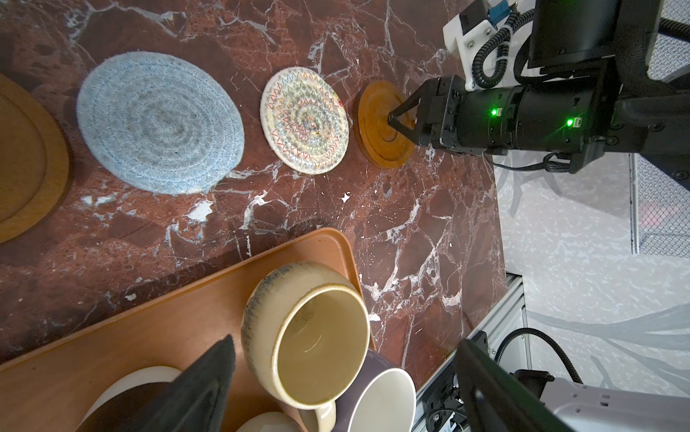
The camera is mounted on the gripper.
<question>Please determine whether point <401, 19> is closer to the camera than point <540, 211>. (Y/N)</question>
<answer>Y</answer>
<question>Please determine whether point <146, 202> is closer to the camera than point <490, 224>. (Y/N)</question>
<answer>Y</answer>
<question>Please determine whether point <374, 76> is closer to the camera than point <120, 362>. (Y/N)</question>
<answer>N</answer>
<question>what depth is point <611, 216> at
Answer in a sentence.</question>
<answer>I'd say 18 inches.</answer>
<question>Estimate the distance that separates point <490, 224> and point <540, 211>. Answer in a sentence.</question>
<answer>The distance is about 5 inches.</answer>
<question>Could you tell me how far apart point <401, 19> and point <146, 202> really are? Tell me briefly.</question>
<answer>About 15 inches.</answer>
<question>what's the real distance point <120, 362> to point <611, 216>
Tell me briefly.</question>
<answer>Estimated: 29 inches.</answer>
